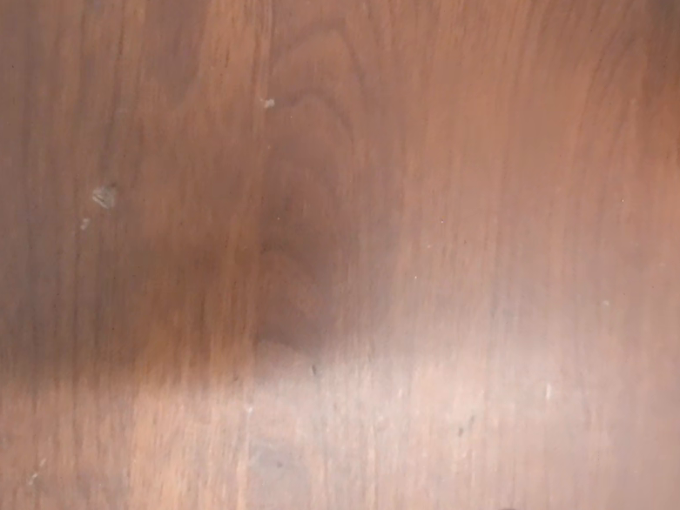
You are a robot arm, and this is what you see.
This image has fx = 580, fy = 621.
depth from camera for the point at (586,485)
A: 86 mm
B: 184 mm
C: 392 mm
B: 184 mm
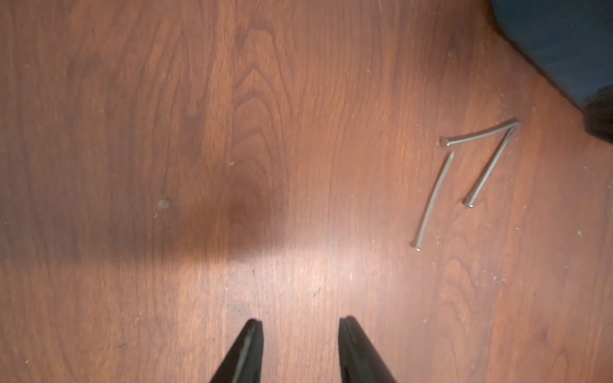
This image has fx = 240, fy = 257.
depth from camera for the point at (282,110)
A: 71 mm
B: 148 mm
B: 148 mm
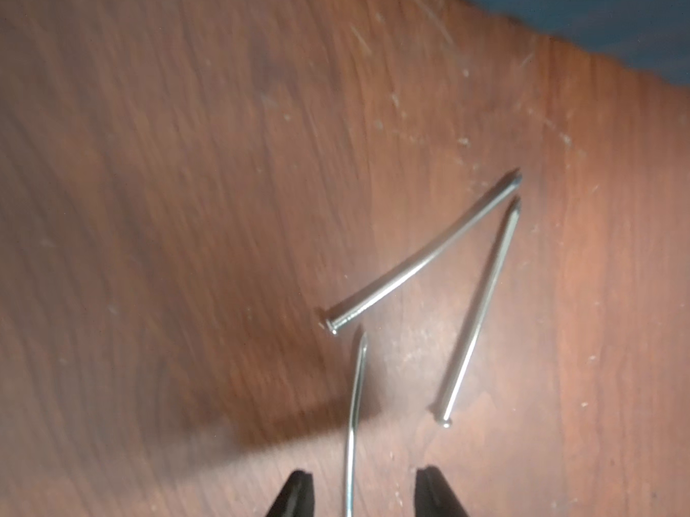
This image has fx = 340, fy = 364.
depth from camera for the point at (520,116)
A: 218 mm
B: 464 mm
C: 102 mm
C: 102 mm
